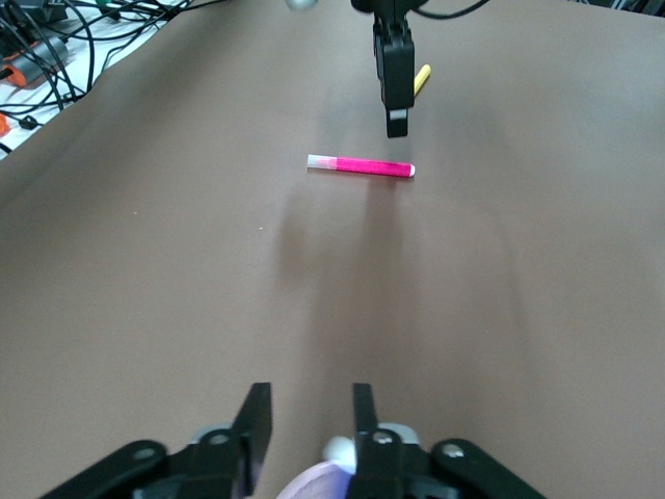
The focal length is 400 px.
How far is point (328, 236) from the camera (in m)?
0.42
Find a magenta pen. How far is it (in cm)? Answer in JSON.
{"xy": [354, 165], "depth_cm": 48.6}
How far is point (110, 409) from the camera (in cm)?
28.9
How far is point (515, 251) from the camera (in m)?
0.43
